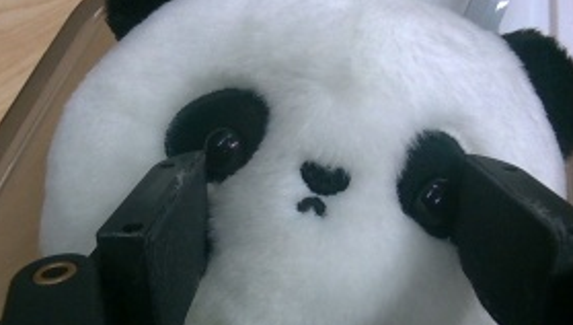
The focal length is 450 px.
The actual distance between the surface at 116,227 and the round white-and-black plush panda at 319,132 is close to 48 mm.
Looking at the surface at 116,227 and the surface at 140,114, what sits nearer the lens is the surface at 116,227.
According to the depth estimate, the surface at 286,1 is 120 mm from the camera.
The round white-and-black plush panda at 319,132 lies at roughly 99 mm from the camera.
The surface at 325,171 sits 99 mm from the camera.
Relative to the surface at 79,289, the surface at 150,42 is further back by 43 mm.
